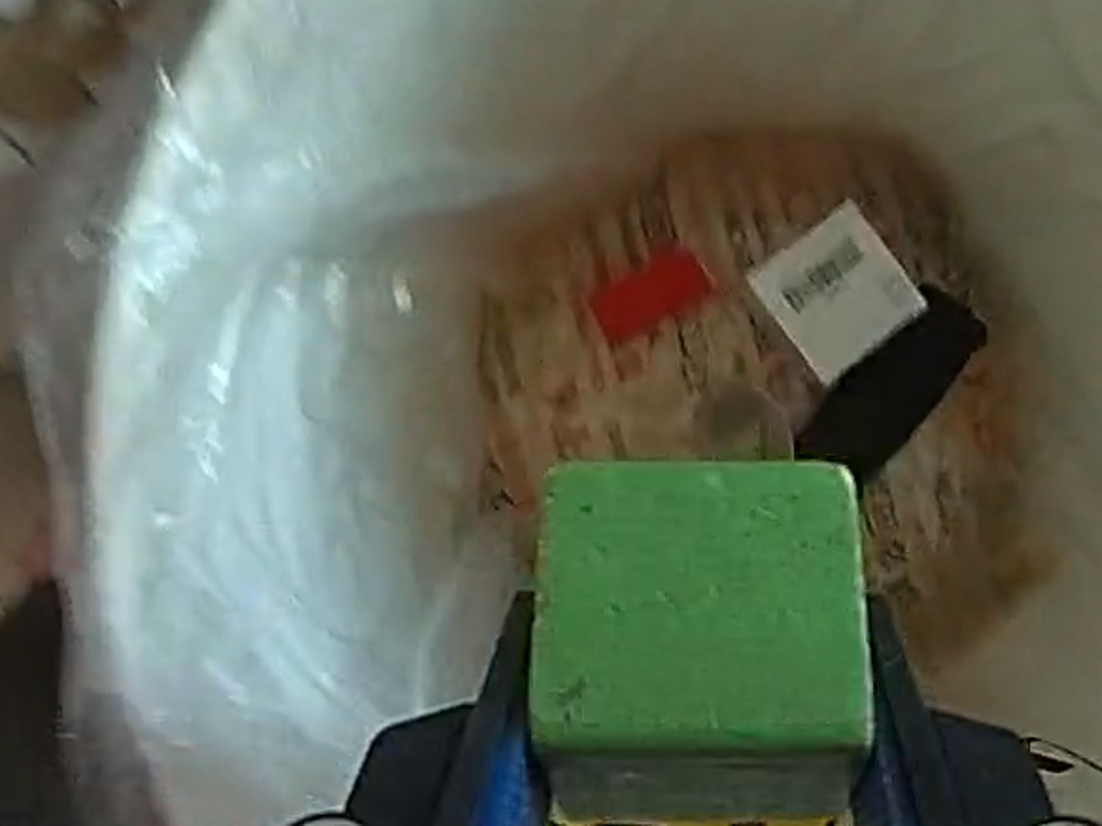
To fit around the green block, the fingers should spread 3.0 centimeters.
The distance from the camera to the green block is 9.8 centimeters.
